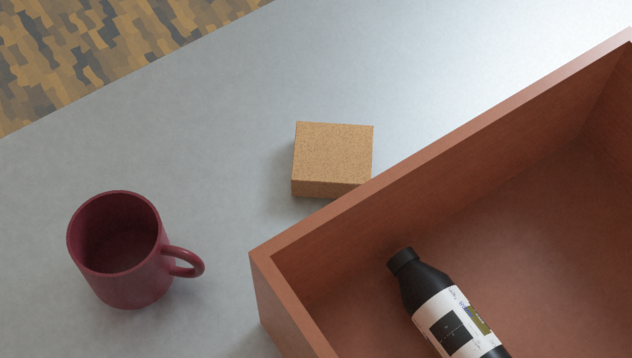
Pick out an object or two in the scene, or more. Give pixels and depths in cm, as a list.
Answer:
- bottle (442,310): 73.9 cm

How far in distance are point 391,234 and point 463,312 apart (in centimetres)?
9.7

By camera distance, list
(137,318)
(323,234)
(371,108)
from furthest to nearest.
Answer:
1. (371,108)
2. (137,318)
3. (323,234)

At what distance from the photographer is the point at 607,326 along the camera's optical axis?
785 mm

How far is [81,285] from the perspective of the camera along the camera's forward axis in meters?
0.81

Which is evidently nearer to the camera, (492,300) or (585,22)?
(492,300)

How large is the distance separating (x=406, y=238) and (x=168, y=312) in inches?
9.49

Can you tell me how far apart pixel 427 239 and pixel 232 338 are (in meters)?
0.21

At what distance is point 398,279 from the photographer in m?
0.78

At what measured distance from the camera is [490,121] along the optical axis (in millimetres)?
696

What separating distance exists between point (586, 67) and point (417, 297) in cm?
25.2

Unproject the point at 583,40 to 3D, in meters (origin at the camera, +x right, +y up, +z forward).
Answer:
(0.305, 0.158, 0.947)

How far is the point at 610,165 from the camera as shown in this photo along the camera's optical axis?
856mm

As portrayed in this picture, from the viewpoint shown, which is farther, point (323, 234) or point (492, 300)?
point (492, 300)

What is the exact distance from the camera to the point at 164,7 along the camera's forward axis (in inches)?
84.15

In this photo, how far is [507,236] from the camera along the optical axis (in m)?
0.83

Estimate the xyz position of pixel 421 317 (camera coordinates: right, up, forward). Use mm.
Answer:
(95, -125, 748)

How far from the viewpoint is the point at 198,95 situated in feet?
2.98
